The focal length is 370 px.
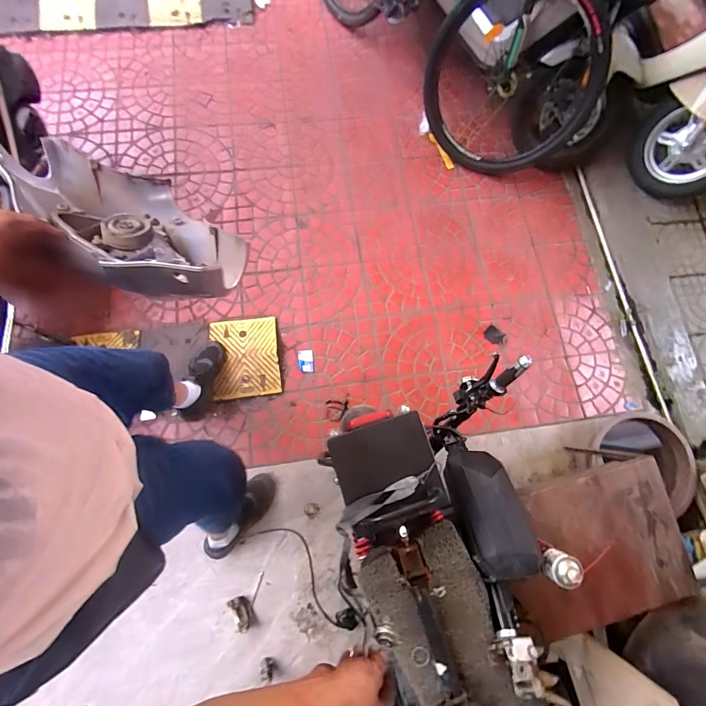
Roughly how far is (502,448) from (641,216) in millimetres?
1199

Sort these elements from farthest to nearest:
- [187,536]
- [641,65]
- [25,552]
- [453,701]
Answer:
[641,65] → [187,536] → [453,701] → [25,552]

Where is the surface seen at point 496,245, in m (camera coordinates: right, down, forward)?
(0.619, -0.466, 1.593)

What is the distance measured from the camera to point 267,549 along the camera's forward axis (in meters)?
1.23

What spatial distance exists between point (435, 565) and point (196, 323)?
1.13 meters

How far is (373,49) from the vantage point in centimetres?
188.4

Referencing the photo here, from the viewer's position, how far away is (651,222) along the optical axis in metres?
1.58

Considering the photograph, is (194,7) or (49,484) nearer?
(49,484)

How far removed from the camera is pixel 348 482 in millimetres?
705

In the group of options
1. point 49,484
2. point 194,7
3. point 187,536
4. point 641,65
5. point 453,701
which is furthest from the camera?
point 194,7

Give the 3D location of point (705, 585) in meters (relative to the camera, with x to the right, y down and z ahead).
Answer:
(1.082, 0.714, 1.134)

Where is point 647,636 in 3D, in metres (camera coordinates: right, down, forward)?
(0.813, 0.783, 1.020)

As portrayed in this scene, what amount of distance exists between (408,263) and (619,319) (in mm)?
888

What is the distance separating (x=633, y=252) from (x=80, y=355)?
194.0 centimetres

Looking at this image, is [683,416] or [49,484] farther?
[683,416]

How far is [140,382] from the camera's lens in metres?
0.77

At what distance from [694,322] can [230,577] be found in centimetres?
197.1

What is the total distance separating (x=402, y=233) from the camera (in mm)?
1577

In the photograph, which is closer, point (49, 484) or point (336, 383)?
point (49, 484)

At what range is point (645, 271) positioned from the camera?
1519 millimetres

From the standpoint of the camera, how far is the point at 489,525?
774 mm

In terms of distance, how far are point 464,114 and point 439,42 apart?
1.006 ft

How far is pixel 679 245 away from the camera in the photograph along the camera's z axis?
5.076 ft
